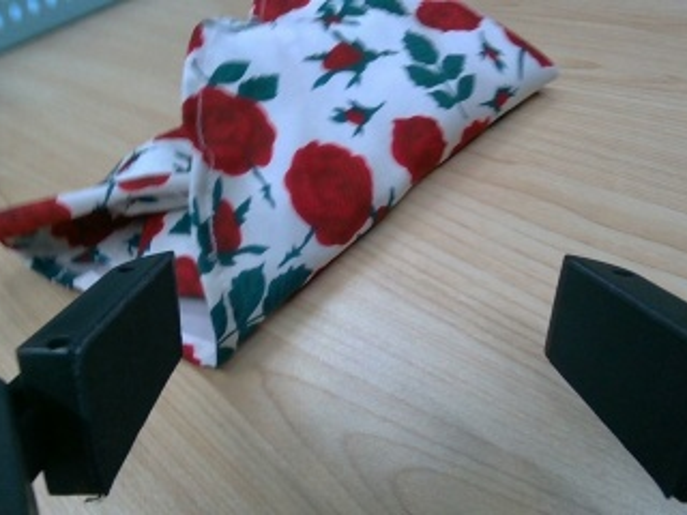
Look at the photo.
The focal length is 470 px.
Depth ordering question: pixel (x=101, y=348) in front of pixel (x=477, y=290) relative to the camera? Answer yes or no. Yes.
depth from camera for pixel (x=262, y=159) 14.7 cm.
For my depth test, please say which of pixel (x=619, y=224) and pixel (x=569, y=157) is the farther object. Pixel (x=569, y=157).
What is the depth value of pixel (x=301, y=172)? 15.0 cm.
Please report the distance between the lens and pixel (x=67, y=146). 23.7 cm.
What distance is there between pixel (x=262, y=159) and pixel (x=301, y=172)? 1.3 cm.
